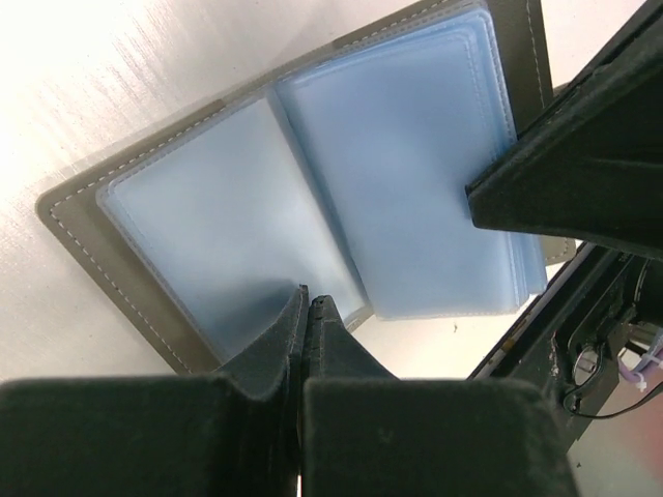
What's the depth of pixel 261,339 in this frame? Answer in cm. Return JSON.
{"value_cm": 10.0}

Would you say pixel 207,27 lies more than 5cm from where the camera is? Return JSON.
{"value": true}

In this picture, how far from the camera is pixel 151,289? Answer in cm. Return JSON.
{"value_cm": 12.2}

Is pixel 236,57 out past 6cm from the camera? Return JSON.
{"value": true}

From where this photo was taken, how far away is pixel 465,183? Answer in cm. Return JSON.
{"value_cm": 12.2}

Compute the norm of the vector from pixel 207,27 to pixel 94,37. Answer in cm. Return JSON.
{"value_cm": 3.1}

What's the distance to pixel 413,166 from the camera position? Answer in cm. Return JSON.
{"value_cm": 12.4}

